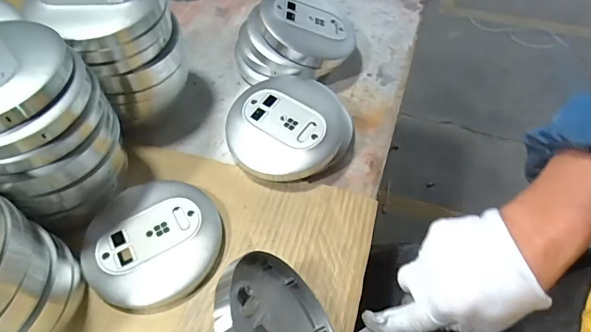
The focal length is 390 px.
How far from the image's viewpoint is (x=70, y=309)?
1.198 feet

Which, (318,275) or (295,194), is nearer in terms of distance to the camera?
(318,275)

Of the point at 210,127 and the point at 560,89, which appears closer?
the point at 210,127

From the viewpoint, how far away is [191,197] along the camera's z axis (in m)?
0.419

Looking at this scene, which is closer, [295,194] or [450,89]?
[295,194]

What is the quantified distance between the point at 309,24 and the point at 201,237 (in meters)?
0.303

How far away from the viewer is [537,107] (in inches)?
55.64

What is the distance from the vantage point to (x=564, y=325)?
33.0 cm

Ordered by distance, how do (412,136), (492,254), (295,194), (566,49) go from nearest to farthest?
(492,254), (295,194), (412,136), (566,49)

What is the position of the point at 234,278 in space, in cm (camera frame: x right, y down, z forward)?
(-4.8, 8.9, 31.2)

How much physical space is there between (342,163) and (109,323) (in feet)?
0.960

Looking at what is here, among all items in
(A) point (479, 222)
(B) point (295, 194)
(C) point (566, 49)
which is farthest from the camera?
(C) point (566, 49)

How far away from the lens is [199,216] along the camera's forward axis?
404mm

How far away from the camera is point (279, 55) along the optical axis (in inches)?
19.40

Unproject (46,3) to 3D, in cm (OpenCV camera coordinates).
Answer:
(-24.5, -16.0, 38.6)

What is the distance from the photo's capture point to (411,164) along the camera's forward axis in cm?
130.9

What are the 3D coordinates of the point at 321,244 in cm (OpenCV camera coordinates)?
(2.7, 8.1, 40.7)

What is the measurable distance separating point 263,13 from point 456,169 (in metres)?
0.994

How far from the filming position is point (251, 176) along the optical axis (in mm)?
454

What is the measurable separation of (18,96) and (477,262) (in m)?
0.372

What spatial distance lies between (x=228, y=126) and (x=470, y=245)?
282 mm

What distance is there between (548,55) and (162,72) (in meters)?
1.753

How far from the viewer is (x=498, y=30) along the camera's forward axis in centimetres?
178.6
